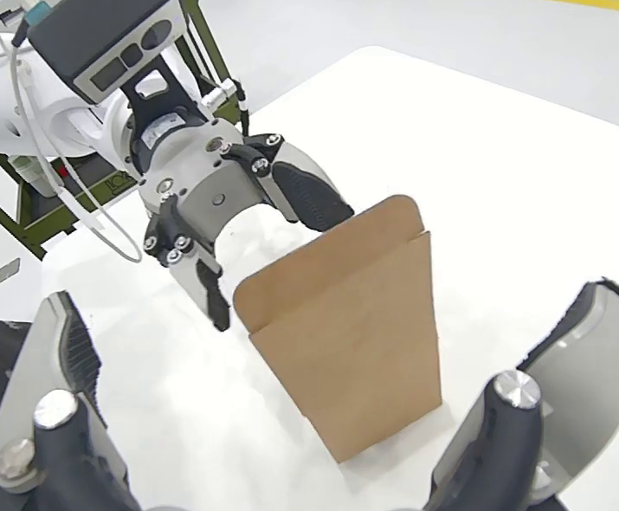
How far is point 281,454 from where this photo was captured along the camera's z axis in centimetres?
28.9

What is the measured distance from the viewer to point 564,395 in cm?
7.8

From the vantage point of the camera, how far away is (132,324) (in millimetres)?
428

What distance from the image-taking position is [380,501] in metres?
0.249

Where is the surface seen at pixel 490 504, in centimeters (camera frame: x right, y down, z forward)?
(2.8, 3.9, 6.3)

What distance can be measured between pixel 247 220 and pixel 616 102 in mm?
1409

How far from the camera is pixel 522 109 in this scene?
42.9cm

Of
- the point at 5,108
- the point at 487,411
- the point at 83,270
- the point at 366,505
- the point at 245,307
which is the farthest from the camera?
the point at 83,270

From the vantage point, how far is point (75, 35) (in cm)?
17.9

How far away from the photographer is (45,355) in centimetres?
9.2

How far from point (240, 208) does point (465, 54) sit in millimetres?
1888

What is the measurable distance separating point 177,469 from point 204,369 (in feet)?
0.271

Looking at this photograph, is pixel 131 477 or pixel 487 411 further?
pixel 131 477

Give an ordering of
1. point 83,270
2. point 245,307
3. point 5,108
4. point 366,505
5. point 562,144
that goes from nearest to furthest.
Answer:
point 245,307
point 366,505
point 5,108
point 562,144
point 83,270

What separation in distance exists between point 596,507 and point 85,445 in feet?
0.847

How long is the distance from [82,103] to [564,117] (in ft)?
1.399

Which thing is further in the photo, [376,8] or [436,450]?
[376,8]

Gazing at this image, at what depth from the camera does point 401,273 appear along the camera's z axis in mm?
159

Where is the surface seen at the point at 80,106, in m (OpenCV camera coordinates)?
(-0.174, -0.111, 0.306)

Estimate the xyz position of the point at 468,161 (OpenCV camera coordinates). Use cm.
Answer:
(15.2, -9.1, 41.1)

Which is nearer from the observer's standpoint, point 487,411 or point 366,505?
point 487,411

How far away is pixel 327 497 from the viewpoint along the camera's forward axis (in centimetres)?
26.0

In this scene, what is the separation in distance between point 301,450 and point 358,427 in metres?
0.065
